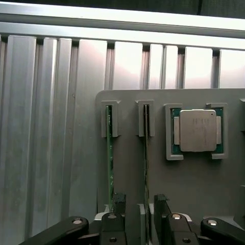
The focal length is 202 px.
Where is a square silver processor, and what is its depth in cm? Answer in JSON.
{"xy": [197, 130], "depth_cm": 20.3}
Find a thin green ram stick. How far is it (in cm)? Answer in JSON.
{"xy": [146, 153], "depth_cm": 20.7}
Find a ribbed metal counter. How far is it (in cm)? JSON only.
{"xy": [28, 127], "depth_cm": 22.4}
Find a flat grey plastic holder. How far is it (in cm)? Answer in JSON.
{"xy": [192, 179], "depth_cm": 21.7}
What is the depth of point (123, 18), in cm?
22.6
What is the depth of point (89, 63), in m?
0.225
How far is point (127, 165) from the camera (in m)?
0.214
